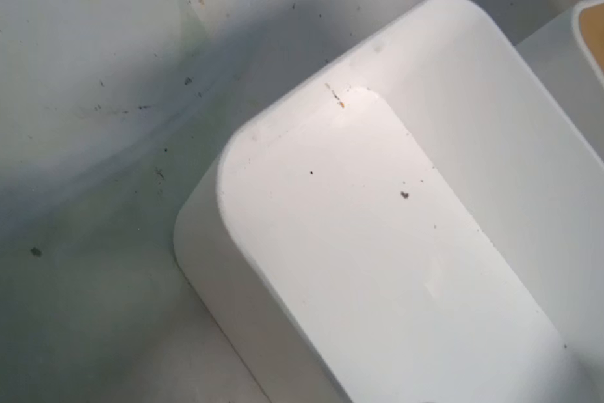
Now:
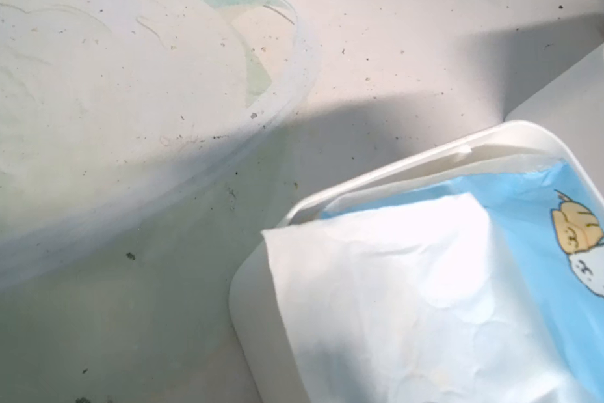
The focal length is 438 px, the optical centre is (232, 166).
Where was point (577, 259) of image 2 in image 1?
moved
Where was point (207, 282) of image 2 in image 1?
[128, 278]
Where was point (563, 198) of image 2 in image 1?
moved
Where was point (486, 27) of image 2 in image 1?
out of view
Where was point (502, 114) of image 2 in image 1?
hidden
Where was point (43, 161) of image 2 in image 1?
out of view
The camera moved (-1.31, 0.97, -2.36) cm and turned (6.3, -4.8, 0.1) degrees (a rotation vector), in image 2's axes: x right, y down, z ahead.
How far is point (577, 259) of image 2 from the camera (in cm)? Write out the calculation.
Same point in image 1: it moved, so can't triangulate
Estimated depth ≈ 14.3 cm
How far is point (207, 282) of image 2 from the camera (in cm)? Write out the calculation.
Same point in image 1: (128, 278)
Lens distortion: small, but non-square pixels can throw off triangulation
Estimated depth ≈ 16.9 cm
